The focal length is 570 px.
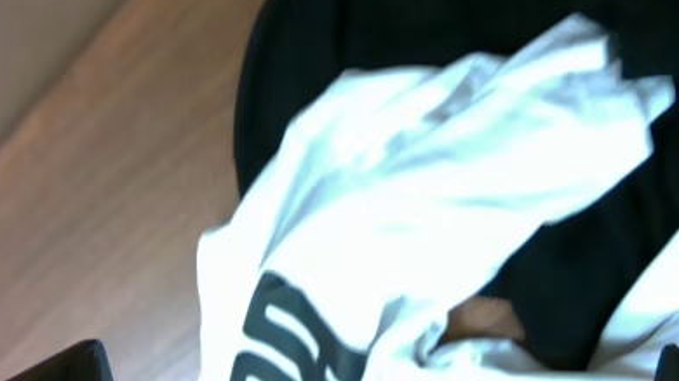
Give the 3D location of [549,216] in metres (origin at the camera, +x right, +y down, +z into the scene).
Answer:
(0.098, 0.012, 0.256)

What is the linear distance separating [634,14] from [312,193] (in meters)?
0.188

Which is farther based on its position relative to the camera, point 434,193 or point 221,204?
point 221,204

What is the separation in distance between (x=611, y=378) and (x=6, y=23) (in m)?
0.423

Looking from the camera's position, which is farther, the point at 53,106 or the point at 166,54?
the point at 53,106

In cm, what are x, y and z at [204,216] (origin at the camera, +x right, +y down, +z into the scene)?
(-9.0, 1.7, 39.4)

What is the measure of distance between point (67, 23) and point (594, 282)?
15.41 inches

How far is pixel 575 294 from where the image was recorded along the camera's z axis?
10.73 inches

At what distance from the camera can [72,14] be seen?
0.414 metres

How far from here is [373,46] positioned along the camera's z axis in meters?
0.331

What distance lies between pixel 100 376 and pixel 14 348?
436 millimetres

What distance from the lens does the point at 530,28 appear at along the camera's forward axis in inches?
11.18

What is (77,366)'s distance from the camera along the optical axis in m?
0.090

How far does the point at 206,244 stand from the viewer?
37.0cm

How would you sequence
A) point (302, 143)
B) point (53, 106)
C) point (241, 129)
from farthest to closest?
point (53, 106), point (241, 129), point (302, 143)

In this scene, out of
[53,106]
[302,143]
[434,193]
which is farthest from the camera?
[53,106]

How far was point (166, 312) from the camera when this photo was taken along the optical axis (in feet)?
1.331

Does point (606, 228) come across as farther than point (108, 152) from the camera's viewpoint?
No

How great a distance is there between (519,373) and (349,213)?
12.1 cm

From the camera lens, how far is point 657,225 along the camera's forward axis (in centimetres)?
24.6

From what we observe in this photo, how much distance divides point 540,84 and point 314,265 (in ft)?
0.499

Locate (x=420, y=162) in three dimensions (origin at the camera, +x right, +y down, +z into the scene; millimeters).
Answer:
(42, -14, 286)

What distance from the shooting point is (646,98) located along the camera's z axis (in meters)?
0.234
